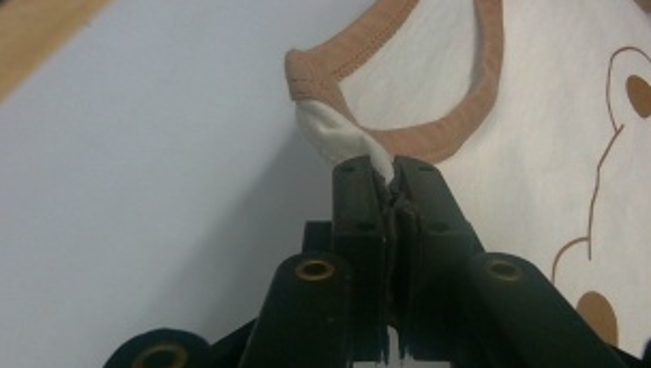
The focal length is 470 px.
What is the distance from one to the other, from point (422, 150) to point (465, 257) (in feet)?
0.224

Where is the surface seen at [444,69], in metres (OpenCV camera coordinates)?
(0.042, -0.041, 0.164)

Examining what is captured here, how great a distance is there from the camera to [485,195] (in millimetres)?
154

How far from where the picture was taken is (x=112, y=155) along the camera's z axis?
0.846ft

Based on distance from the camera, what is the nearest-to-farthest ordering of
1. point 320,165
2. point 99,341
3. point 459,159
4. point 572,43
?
point 459,159
point 572,43
point 99,341
point 320,165

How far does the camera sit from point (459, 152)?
0.505 feet

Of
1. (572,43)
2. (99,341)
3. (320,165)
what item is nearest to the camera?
(572,43)

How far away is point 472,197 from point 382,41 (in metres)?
0.062

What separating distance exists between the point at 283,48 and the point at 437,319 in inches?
9.37

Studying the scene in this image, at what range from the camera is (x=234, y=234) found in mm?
231

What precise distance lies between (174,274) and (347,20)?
0.607 ft

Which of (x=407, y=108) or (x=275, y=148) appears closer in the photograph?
(x=407, y=108)

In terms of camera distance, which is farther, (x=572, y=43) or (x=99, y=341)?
(x=99, y=341)

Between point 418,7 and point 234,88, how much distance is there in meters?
0.138

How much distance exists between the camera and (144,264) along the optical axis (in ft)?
0.745

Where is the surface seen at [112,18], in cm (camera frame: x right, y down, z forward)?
(-14.1, -11.0, 31.1)

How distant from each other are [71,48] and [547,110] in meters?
0.283

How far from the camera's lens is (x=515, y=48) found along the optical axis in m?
0.175

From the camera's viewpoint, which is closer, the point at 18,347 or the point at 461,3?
the point at 461,3

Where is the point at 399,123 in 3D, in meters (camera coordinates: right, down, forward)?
(0.024, -0.020, 0.153)

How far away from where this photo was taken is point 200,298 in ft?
0.712

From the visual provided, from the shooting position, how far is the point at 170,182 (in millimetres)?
247

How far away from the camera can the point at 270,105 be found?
26.7cm
